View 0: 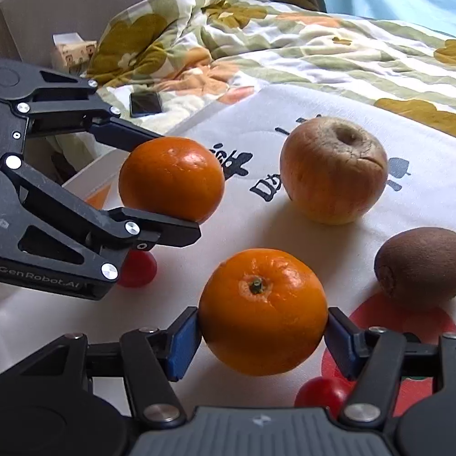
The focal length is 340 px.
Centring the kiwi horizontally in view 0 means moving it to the left.
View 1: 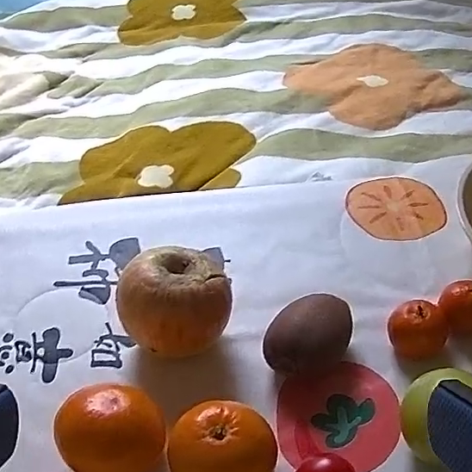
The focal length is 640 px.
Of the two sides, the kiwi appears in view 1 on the right.
